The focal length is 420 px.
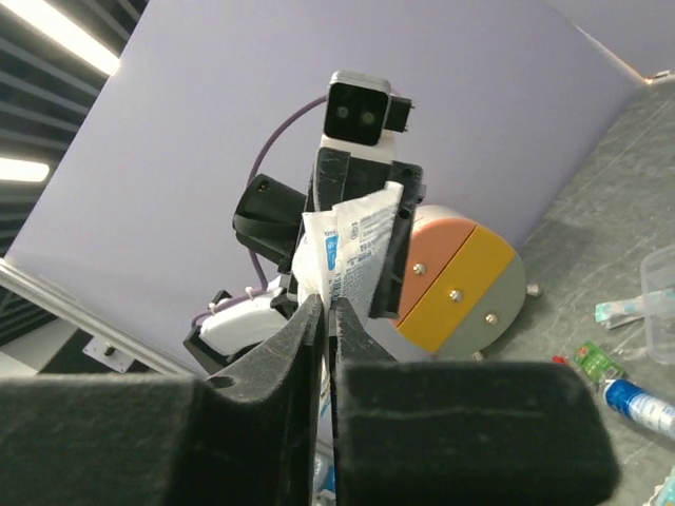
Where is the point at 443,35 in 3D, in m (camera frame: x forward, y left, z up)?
(0.805, -0.192, 0.420)

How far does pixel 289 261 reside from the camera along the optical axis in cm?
36.7

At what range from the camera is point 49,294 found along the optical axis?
806mm

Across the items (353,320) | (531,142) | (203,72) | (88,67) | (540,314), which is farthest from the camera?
(88,67)

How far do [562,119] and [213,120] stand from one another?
70.3 cm

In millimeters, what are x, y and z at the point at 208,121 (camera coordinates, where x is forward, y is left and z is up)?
(805, 267, 250)

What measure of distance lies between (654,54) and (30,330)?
4.249m

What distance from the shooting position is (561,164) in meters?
0.858

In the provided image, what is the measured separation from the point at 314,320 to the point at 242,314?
383 millimetres

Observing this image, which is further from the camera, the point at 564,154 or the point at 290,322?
the point at 564,154

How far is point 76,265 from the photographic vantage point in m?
0.851

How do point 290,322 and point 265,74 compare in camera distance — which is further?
point 265,74

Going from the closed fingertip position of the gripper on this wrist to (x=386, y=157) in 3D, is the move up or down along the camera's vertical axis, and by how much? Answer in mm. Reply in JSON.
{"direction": "up", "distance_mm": 81}

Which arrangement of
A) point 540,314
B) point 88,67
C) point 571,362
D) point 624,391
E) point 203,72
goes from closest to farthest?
1. point 624,391
2. point 571,362
3. point 540,314
4. point 203,72
5. point 88,67

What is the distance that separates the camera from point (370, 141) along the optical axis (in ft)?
0.945

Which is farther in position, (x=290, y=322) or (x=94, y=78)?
(x=94, y=78)

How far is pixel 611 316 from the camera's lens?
52.8cm

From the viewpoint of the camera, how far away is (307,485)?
81 millimetres

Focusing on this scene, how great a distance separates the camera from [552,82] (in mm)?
827

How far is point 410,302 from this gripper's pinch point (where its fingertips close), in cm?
55.7

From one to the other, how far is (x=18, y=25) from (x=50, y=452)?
10.256 feet

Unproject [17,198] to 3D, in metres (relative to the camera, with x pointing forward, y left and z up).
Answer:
(2.919, 2.337, 0.366)

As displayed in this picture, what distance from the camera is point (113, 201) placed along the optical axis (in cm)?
82.7

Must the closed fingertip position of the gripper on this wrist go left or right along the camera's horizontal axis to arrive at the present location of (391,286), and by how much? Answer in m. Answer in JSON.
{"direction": "right", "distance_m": 0.026}

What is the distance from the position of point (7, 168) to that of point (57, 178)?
2.503 m

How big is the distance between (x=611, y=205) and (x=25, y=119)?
10.732 feet

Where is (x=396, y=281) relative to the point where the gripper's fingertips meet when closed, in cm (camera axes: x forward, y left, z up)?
(6.0, -2.9, 0.1)
